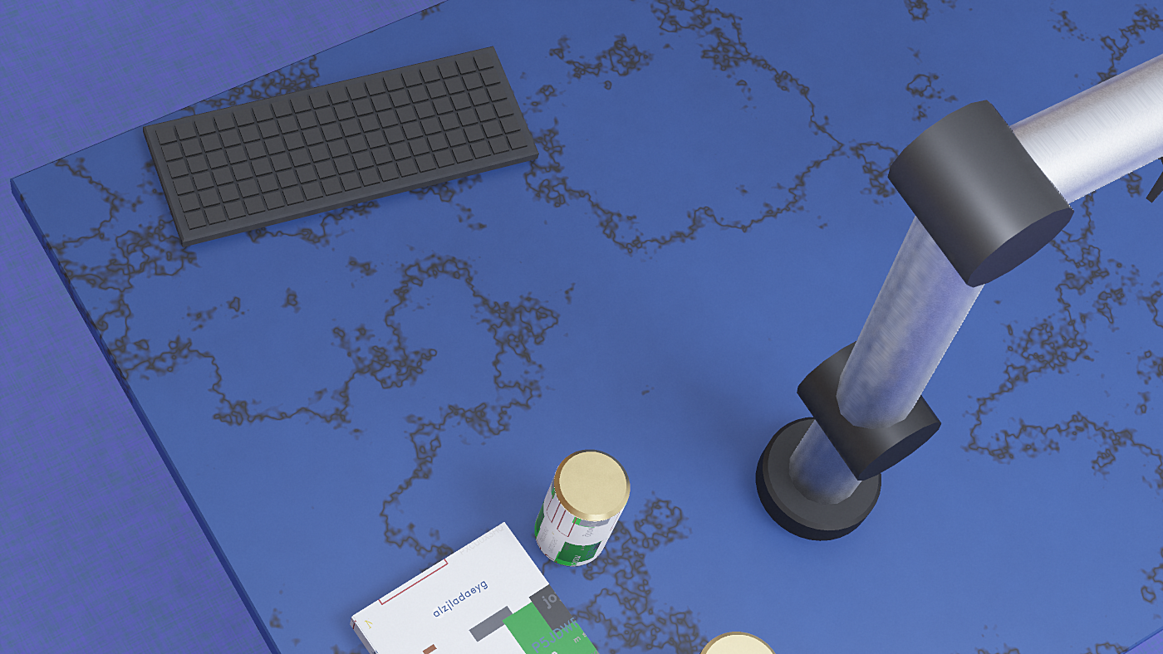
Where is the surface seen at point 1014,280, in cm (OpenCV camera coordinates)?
(43.3, -4.7, 210.2)

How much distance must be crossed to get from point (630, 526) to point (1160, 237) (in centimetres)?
65.8

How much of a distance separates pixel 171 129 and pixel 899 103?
2.431ft

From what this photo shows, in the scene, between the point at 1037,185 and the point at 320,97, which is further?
the point at 320,97

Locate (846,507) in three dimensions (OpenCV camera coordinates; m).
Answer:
(0.242, 0.165, 1.919)

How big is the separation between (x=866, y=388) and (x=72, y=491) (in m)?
1.232

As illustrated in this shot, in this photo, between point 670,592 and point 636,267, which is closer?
point 670,592

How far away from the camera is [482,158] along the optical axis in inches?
80.44

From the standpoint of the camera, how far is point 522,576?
6.073 feet

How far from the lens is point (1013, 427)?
2027 millimetres

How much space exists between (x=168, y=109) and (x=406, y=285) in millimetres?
968

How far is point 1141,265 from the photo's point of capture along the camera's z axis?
2.135 meters

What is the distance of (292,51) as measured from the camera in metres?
2.905

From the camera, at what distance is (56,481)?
2573mm

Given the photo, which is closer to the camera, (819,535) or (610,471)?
(610,471)

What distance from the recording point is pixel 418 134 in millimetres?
2040

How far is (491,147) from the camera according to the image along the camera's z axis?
2.048 m
